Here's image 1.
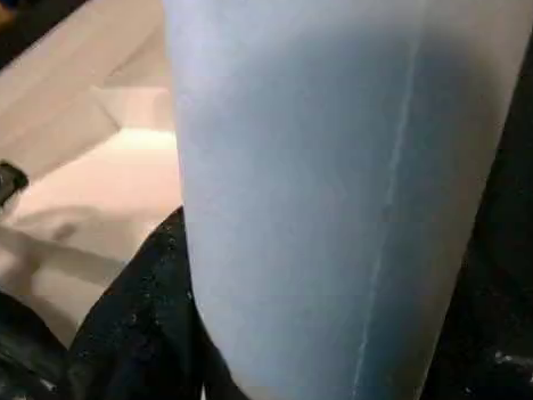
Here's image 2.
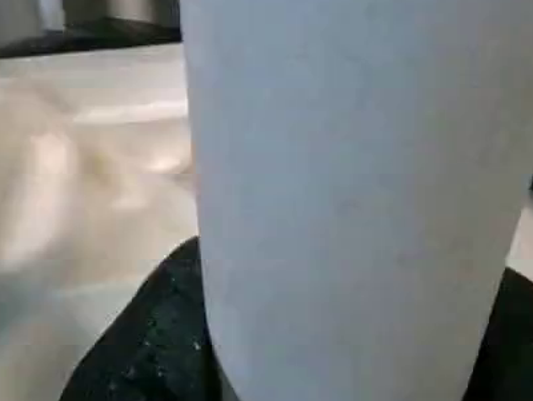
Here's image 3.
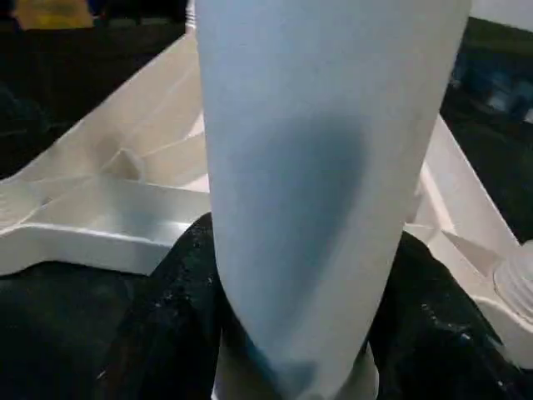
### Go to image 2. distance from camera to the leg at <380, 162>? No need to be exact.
5 centimeters

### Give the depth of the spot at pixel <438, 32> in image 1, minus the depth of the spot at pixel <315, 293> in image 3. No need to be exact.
-2 centimeters

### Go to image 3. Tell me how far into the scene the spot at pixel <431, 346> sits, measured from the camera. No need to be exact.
6 centimeters

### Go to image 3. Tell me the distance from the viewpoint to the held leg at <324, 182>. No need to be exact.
5 centimeters

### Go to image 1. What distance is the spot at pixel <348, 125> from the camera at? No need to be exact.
5 centimeters

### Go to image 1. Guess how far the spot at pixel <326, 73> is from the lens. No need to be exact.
4 centimeters

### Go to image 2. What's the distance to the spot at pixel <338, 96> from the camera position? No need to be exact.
5 centimeters

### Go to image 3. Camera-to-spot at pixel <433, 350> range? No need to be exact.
6 centimeters

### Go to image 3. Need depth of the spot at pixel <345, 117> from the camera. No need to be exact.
5 centimeters

